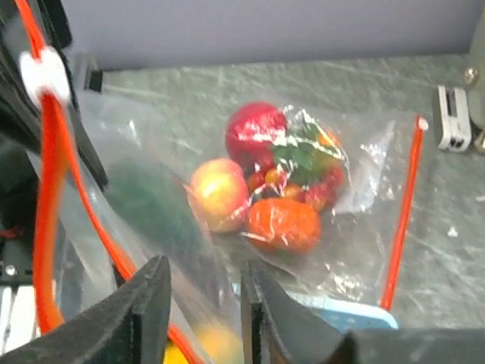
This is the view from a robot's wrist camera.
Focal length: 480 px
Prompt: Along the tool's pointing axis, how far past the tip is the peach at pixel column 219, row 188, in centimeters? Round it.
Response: Roughly 26 centimeters ahead of the tips.

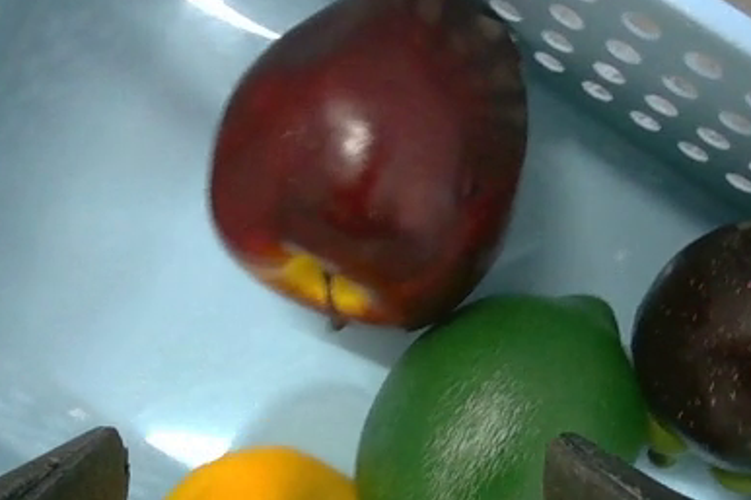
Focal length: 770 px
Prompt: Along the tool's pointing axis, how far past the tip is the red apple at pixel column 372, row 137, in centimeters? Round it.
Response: Roughly 6 centimeters ahead of the tips.

